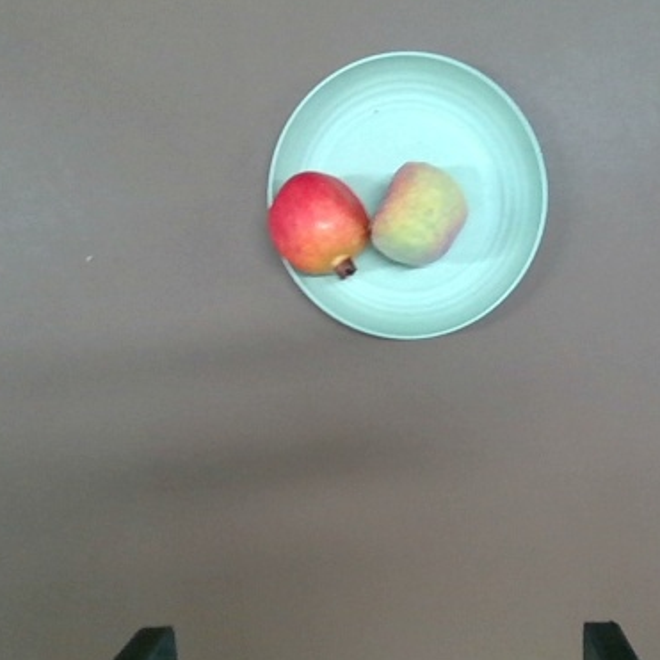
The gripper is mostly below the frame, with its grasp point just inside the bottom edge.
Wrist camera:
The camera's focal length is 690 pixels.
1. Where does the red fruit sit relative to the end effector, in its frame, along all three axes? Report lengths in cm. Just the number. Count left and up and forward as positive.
(+6.5, +14.2, +35.9)
